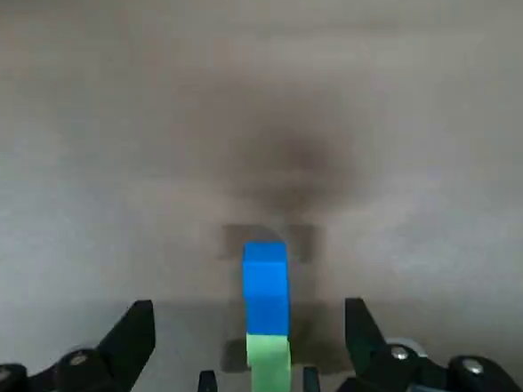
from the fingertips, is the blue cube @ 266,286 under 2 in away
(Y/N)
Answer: Y.
